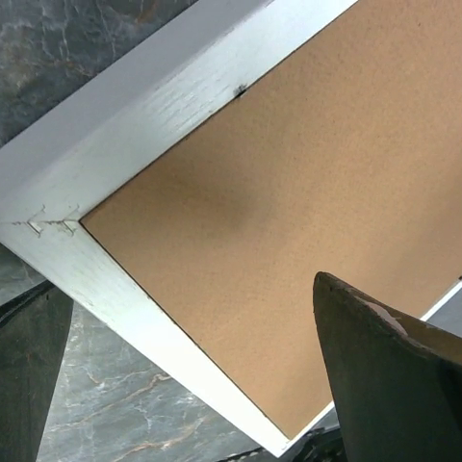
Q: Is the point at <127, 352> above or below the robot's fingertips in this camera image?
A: Below.
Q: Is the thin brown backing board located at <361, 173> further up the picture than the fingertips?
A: Yes.
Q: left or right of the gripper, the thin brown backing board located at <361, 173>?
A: Right.
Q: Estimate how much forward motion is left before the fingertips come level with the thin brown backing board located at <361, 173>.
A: ~2.4 inches.
